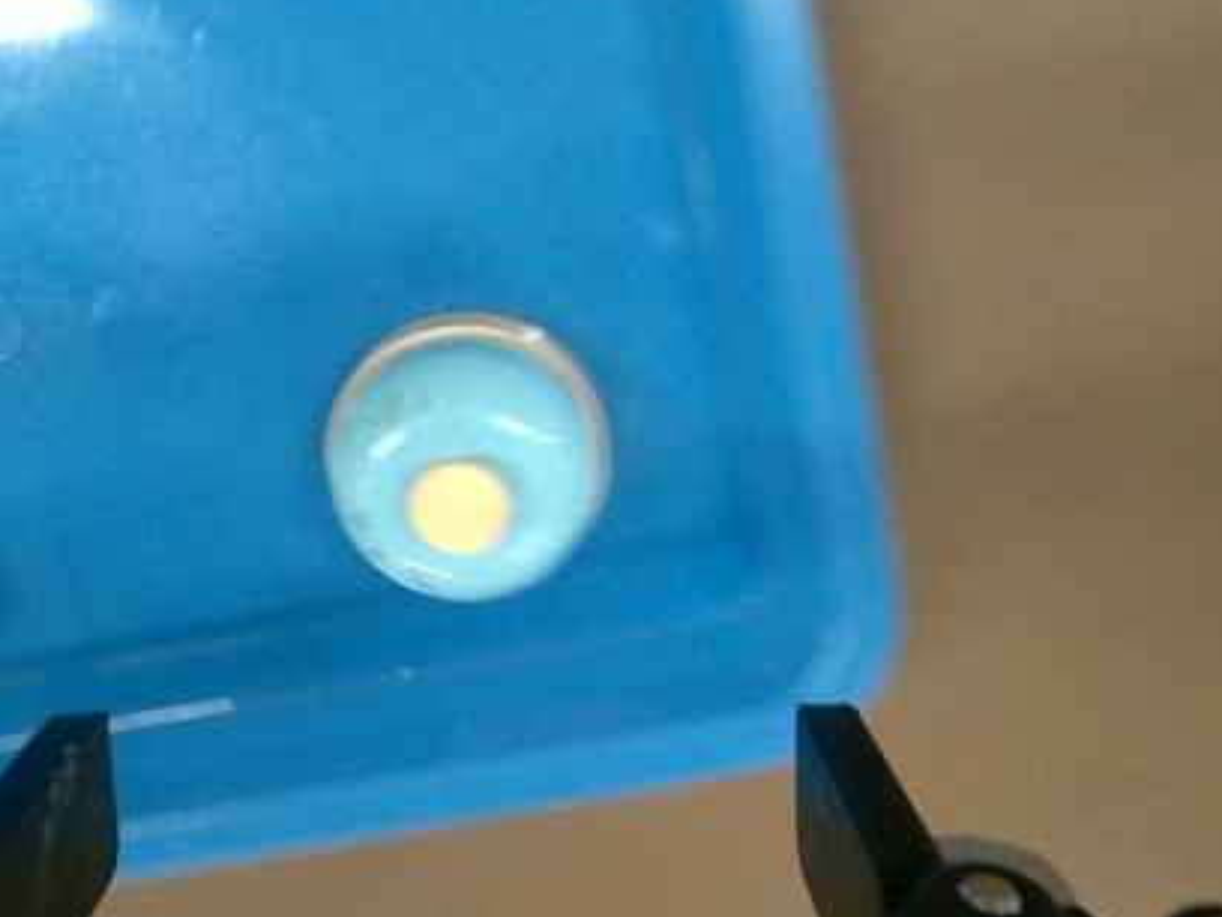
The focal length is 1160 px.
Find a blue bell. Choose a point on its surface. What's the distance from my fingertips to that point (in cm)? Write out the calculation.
Where the fingertips would meet: at (454, 729), depth ≈ 16.4 cm
Blue bell: at (462, 462), depth ≈ 24.0 cm
Ahead = object depth - fingertip depth = 24.0 - 16.4 = 7.6 cm
Right of the fingertips ≈ -0.3 cm
Down from the fingertips ≈ -2.8 cm
Straight-line distance = √(ahead² + right² + down²) = √(7.6² + (-0.3)² + (-2.8)²) = 8.1 cm
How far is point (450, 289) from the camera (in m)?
0.272
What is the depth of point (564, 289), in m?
0.272
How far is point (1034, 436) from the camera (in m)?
0.280
